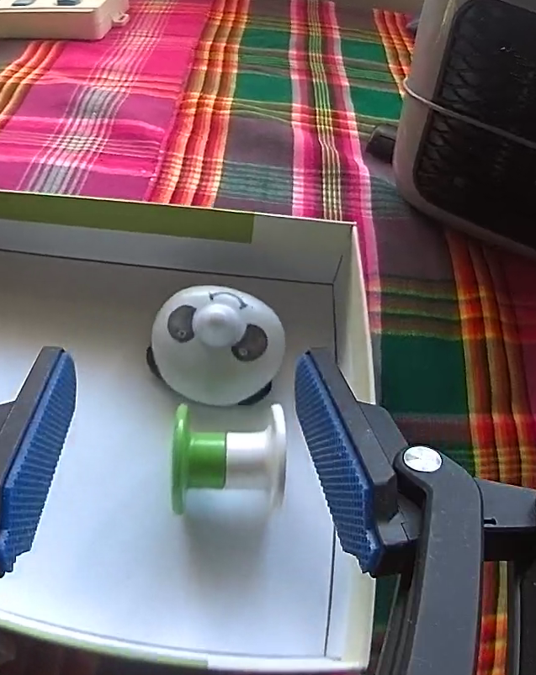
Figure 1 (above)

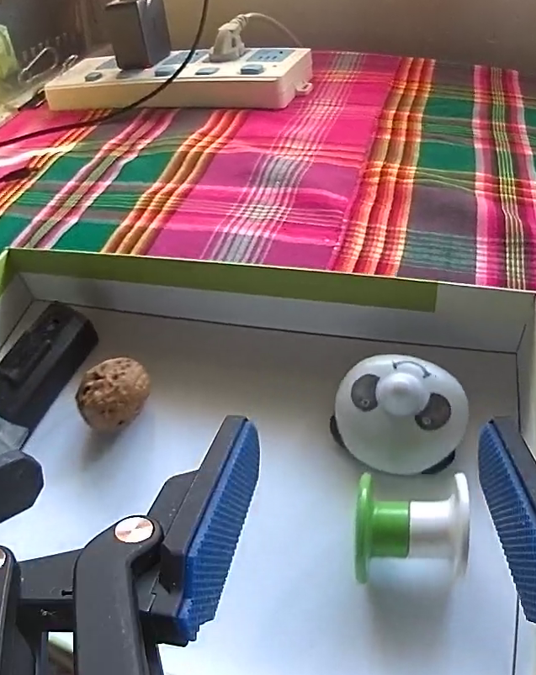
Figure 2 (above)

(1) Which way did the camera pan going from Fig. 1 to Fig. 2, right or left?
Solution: left
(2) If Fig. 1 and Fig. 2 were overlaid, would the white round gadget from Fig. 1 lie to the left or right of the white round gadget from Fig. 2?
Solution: left
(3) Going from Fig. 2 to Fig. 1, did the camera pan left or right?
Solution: right
